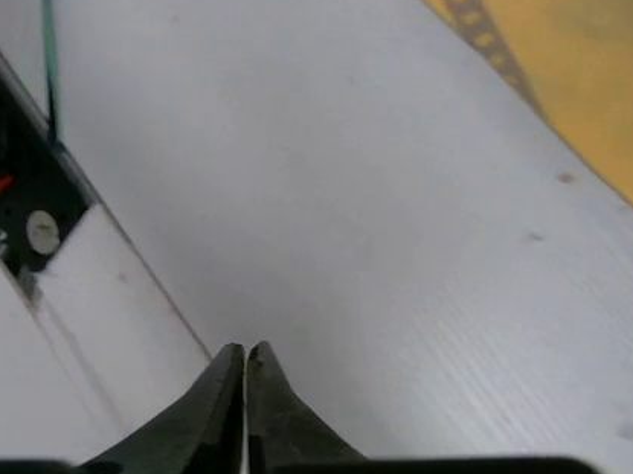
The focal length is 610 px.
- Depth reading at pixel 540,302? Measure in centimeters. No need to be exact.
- 26 centimetres
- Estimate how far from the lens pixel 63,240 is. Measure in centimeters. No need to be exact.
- 40 centimetres
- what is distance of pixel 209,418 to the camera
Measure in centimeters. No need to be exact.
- 9 centimetres
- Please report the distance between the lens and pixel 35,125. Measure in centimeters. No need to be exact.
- 39 centimetres
